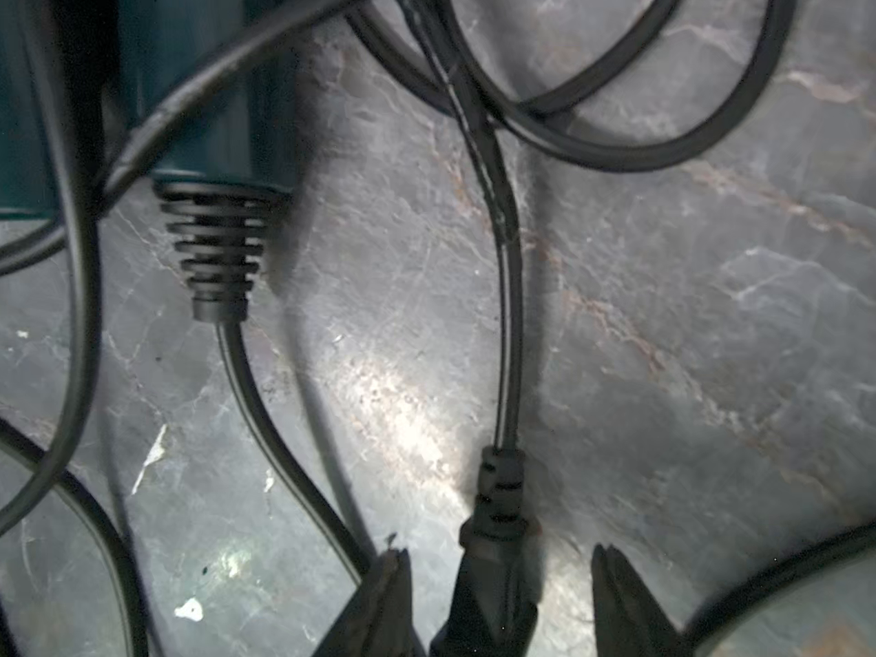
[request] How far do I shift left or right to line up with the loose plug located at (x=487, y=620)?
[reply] I'd say 3 mm left.
